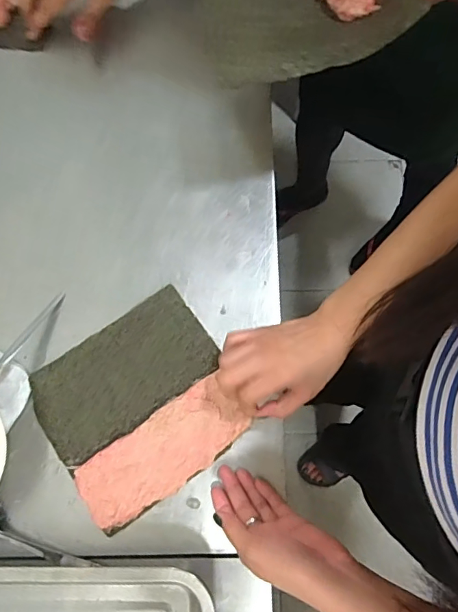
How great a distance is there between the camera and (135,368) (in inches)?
18.94

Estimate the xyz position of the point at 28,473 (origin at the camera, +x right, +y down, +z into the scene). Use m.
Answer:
(-0.205, 0.173, 0.467)

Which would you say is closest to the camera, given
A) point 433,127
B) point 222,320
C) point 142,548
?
point 142,548

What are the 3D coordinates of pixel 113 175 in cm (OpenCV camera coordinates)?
(-13.5, -14.7, 56.8)

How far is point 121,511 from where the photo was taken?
44.8cm

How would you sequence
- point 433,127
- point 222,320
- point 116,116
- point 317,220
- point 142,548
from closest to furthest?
point 142,548, point 222,320, point 116,116, point 433,127, point 317,220

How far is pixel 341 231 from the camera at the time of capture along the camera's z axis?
1350 mm

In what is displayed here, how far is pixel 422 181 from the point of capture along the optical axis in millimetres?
1092

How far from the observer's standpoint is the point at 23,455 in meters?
0.471

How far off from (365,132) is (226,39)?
21.69 inches

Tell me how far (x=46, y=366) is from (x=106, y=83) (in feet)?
1.121

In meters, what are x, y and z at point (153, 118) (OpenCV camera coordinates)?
(-0.091, -0.217, 0.583)

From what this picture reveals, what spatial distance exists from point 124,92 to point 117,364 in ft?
1.067

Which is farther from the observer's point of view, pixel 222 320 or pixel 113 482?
pixel 222 320

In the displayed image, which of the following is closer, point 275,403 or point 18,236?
point 275,403

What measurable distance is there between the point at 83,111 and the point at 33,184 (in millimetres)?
106

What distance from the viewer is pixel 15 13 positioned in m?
0.610

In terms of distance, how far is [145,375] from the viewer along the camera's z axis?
1.579ft

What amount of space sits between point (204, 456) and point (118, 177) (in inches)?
13.11

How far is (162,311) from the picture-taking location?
1.651 feet

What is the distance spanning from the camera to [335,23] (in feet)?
1.480

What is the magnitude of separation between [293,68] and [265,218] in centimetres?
15.0

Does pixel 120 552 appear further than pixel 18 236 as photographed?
No
